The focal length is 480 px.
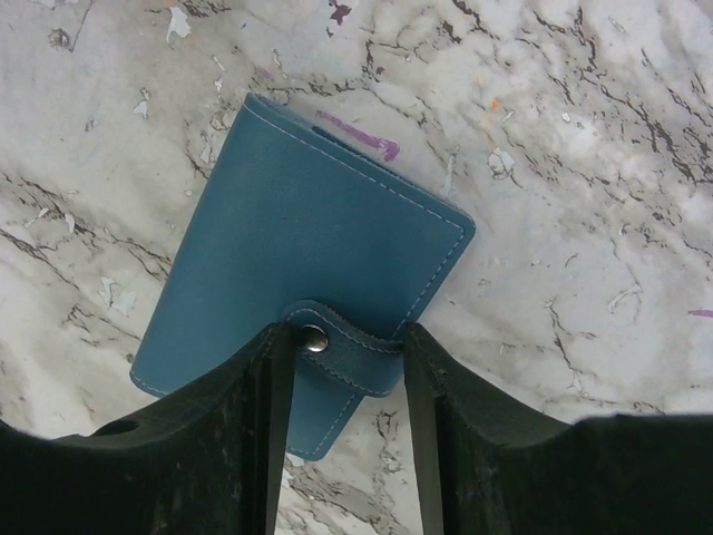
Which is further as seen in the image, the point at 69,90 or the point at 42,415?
the point at 42,415

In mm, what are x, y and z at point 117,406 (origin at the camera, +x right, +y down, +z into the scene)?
(-96, 56, 194)

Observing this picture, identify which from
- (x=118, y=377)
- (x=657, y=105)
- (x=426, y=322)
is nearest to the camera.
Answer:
(x=657, y=105)

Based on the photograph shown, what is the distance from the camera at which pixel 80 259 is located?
17.2 cm

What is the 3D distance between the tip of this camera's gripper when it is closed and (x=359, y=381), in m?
0.018

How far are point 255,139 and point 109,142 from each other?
0.055 meters

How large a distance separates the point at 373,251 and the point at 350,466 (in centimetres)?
9.7

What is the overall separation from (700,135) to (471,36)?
70mm

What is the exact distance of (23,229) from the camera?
0.558 ft

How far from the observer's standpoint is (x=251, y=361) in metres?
0.107

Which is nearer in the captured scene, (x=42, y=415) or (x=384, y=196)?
(x=384, y=196)

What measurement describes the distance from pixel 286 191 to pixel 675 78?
0.110 meters

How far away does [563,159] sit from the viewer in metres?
0.139

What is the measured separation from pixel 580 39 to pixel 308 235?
9.1 cm

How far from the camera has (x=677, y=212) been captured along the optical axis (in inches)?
5.53

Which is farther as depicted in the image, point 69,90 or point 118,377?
point 118,377

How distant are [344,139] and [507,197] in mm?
52

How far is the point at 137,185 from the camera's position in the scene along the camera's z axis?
15.9 centimetres

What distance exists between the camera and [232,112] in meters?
0.147

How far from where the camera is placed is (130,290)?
17.4 cm

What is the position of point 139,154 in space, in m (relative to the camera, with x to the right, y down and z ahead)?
(-0.069, -0.036, 0.155)

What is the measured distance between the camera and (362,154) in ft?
0.473

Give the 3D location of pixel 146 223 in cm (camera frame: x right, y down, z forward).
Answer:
(-7.1, -1.5, 16.3)

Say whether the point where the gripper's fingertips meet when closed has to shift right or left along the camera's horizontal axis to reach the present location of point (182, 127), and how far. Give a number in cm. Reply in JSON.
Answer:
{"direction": "left", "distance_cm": 5.1}

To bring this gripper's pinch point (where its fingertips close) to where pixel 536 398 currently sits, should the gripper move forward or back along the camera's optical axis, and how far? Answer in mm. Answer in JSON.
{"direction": "forward", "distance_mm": 20}

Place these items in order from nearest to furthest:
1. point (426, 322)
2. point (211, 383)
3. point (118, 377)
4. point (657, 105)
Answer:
point (211, 383) < point (657, 105) < point (426, 322) < point (118, 377)

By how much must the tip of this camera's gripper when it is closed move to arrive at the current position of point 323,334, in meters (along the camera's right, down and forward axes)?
(-0.007, 0.001, 0.000)
